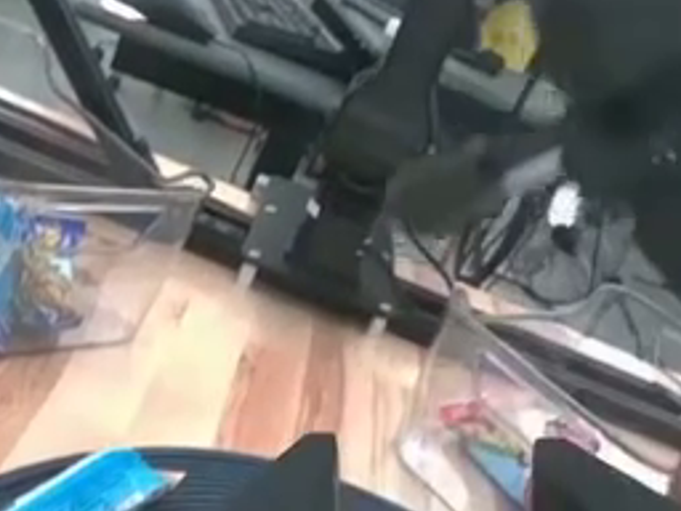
point 262,75 depth (from camera): 102.4 cm
which nearer point 647,145 vs point 256,459: point 647,145
point 317,38 range from camera: 114.2 cm
nearer to lens (point 339,334 / point 528,419): point 528,419
point 528,419–point 317,38 distance: 76.2 cm
direct distance point 647,145–point 262,75: 79.4 cm
point 650,105 depth value: 27.1 cm
point 650,105 distance from point 256,459: 28.4 cm
